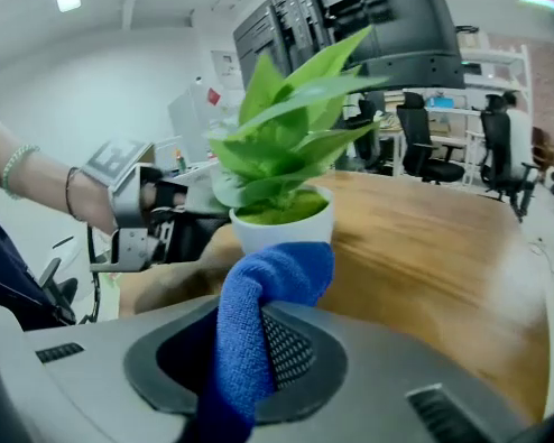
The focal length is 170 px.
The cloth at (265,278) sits 10.4 centimetres from the camera.
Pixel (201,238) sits 19.6 centimetres from the camera.
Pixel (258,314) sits 8.8 centimetres from the camera.
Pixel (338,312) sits 14.5 centimetres from the camera.
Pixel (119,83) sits 96.7 centimetres from the camera.
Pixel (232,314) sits 8.3 centimetres from the camera.
